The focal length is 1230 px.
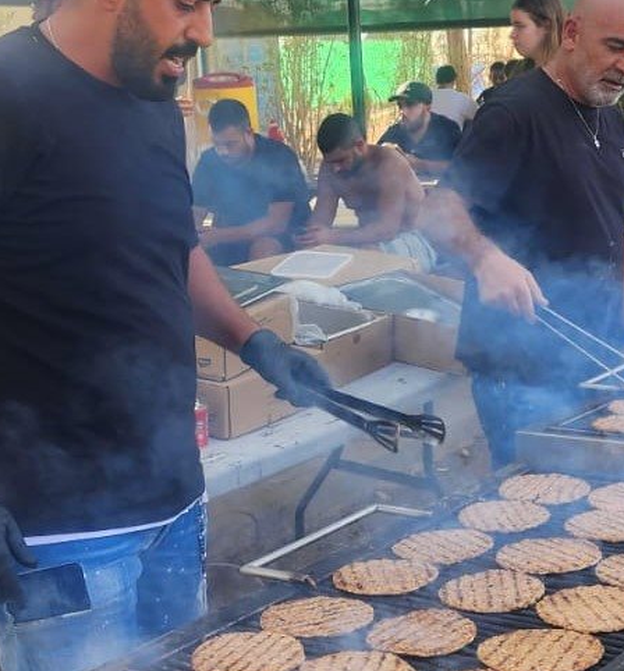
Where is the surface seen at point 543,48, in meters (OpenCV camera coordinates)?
(1.14, -1.41, 6.02)

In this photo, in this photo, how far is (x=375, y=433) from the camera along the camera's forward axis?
8.46 feet

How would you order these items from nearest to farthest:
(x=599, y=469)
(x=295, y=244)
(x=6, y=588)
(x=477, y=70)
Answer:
(x=6, y=588), (x=599, y=469), (x=295, y=244), (x=477, y=70)

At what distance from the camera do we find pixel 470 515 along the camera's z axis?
274 cm

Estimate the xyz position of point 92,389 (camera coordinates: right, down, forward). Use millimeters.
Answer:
(-434, 106, 2456)

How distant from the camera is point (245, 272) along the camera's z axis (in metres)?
5.17

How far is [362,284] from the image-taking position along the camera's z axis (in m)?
5.73

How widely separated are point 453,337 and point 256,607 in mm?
3024

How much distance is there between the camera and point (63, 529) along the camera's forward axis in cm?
244

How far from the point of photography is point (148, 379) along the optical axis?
8.30 ft

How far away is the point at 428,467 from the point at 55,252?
137 inches

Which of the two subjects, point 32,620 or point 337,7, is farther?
point 337,7

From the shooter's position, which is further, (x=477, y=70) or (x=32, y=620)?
(x=477, y=70)

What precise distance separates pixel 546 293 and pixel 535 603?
193cm

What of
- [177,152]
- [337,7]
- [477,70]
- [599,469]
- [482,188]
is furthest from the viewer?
[477,70]

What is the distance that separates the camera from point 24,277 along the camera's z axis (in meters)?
2.37

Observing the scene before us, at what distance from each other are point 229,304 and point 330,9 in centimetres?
1063

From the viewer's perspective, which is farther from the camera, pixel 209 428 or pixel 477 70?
pixel 477 70

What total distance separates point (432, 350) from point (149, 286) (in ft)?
9.31

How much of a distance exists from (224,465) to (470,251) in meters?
1.07

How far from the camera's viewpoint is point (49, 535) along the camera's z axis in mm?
2434

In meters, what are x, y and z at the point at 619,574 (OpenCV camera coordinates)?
(0.60, 0.47, 2.38)

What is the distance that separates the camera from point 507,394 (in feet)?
13.6
